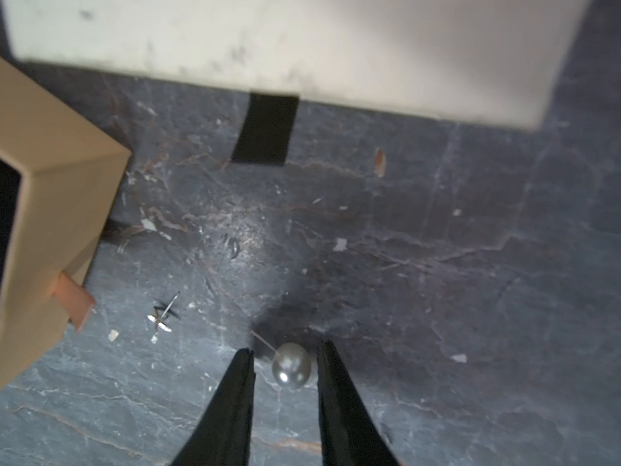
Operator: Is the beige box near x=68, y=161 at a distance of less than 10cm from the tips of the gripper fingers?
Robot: yes
